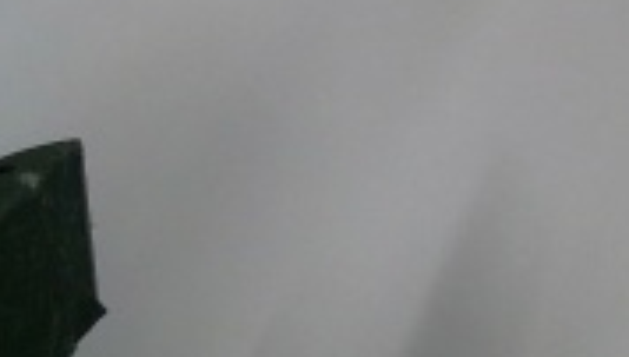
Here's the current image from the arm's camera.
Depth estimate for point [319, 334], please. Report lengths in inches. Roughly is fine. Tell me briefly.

The range from the camera to point [319, 334] is 6 inches.

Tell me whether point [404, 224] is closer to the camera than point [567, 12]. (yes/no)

yes

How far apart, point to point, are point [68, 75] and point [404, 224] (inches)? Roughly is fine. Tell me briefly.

Straight-line distance, point [68, 75] to point [404, 224]: 3 inches.

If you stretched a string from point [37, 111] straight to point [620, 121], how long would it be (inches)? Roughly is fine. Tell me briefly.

The estimated distance from point [620, 121] to point [37, 111] is 5 inches.

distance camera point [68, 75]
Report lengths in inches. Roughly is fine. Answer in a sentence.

The distance between the camera and point [68, 75] comes out to 7 inches.

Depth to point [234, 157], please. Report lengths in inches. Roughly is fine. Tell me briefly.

The distance from the camera to point [234, 157] is 7 inches.

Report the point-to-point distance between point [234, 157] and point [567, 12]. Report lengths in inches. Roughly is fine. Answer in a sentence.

The real-world distance between point [234, 157] and point [567, 12] is approximately 4 inches.

